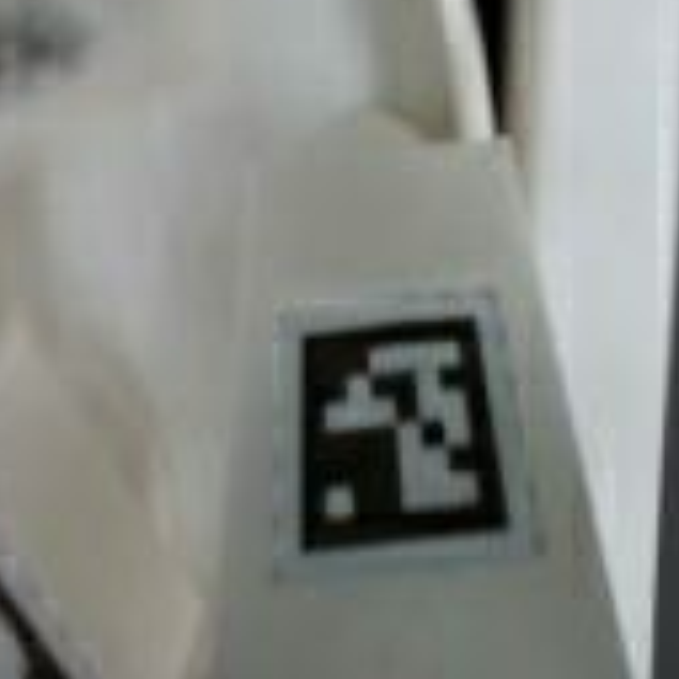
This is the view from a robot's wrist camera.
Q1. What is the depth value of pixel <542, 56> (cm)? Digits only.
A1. 11.5

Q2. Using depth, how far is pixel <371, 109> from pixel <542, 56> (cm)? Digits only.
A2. 3.3

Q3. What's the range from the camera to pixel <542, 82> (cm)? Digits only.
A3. 11.6

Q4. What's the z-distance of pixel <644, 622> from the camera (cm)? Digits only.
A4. 12.8

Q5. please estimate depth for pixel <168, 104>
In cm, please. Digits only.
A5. 14.1

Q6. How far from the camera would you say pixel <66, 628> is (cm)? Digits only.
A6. 11.8

